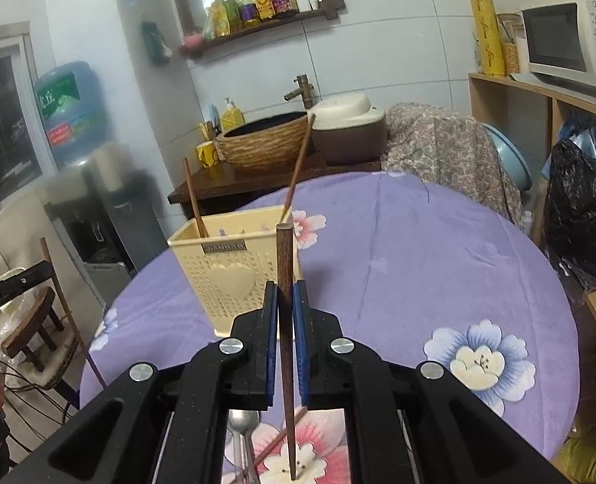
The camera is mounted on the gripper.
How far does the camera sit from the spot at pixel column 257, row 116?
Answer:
About 126.0 centimeters from the camera.
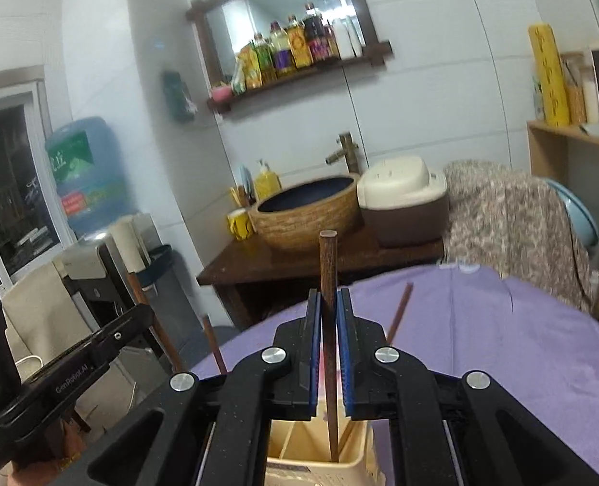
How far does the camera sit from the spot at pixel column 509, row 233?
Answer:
About 60.2 centimeters from the camera.
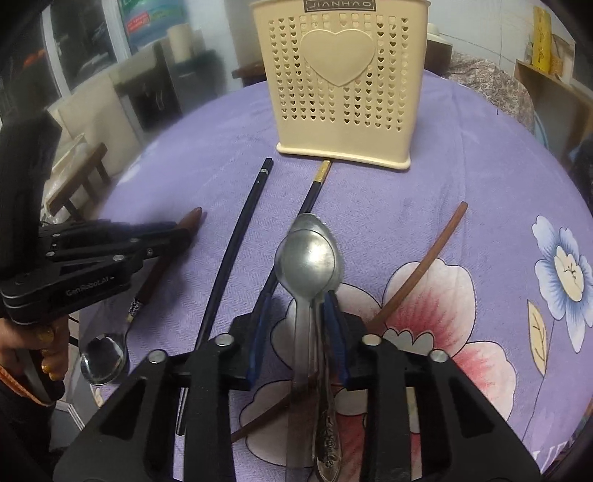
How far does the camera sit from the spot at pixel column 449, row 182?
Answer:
About 17.5 centimeters from the camera.
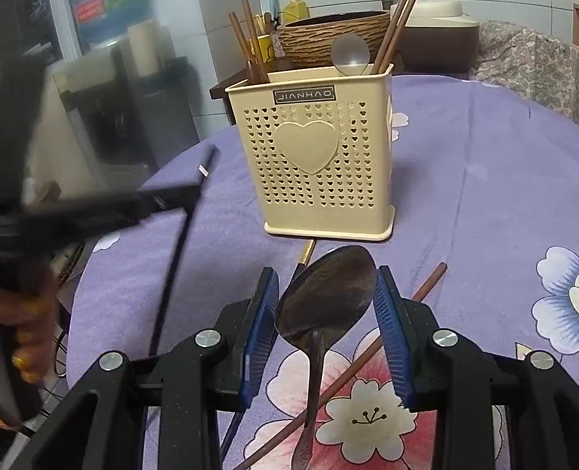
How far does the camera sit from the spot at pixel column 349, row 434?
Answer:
About 18.9 centimeters from the camera.
